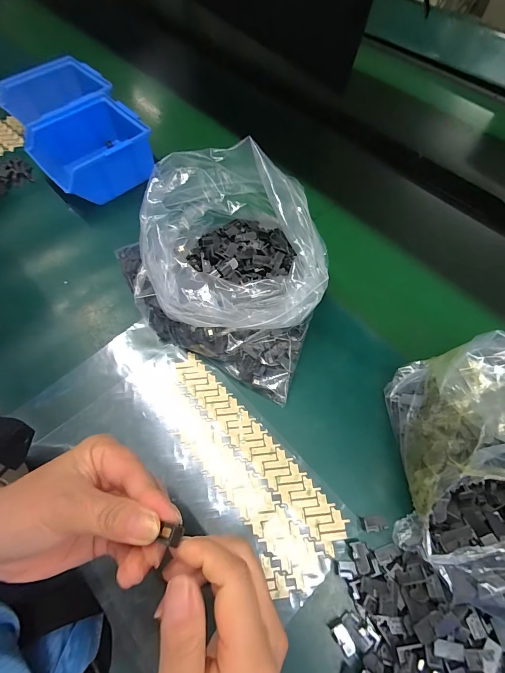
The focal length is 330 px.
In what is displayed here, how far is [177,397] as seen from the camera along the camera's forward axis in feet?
1.099

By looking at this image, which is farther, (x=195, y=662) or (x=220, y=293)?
(x=220, y=293)

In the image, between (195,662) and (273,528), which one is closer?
(195,662)

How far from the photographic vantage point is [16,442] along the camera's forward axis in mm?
248

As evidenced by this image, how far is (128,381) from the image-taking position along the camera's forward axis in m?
0.343

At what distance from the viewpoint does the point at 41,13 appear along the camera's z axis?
807 mm

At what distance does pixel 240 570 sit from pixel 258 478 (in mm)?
135

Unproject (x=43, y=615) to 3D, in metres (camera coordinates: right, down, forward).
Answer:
(-0.170, 0.226, 0.269)

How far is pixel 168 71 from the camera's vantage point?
734 mm

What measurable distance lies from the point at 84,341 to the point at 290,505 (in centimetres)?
26.9

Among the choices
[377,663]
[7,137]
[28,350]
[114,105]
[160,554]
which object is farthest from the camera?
[7,137]

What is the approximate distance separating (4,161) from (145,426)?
0.465 metres

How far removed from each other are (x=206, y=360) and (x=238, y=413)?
0.215 feet

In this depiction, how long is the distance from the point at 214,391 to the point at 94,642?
24.3cm

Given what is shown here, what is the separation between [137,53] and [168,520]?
0.937 metres

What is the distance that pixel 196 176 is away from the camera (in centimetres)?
34.0

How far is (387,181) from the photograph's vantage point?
0.540 meters

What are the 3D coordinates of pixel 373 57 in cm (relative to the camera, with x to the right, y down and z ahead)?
(21.9, -50.7, 60.2)

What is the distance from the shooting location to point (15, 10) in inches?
30.99

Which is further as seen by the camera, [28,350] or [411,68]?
[411,68]

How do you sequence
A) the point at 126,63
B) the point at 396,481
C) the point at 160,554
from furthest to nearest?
the point at 126,63 → the point at 396,481 → the point at 160,554

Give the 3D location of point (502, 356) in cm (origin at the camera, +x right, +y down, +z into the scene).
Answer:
(19.1, 1.6, 25.3)

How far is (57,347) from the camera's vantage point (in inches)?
14.22
